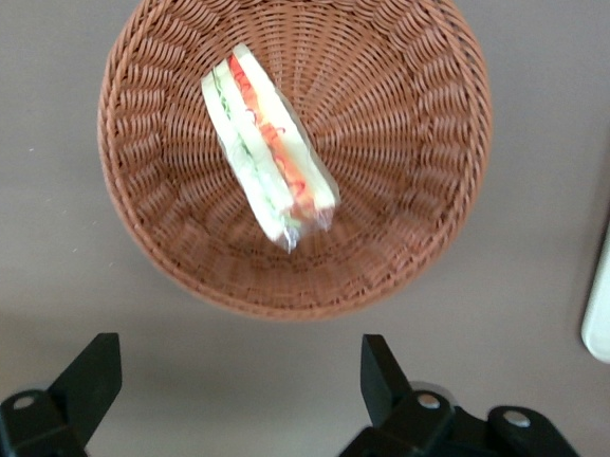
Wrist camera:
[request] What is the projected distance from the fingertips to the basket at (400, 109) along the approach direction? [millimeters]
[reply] 191
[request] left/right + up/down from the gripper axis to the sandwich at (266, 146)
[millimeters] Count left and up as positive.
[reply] -8, 74
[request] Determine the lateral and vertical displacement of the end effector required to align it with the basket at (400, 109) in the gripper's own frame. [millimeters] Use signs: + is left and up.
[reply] -116, 103
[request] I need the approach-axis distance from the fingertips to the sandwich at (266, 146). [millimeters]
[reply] 113
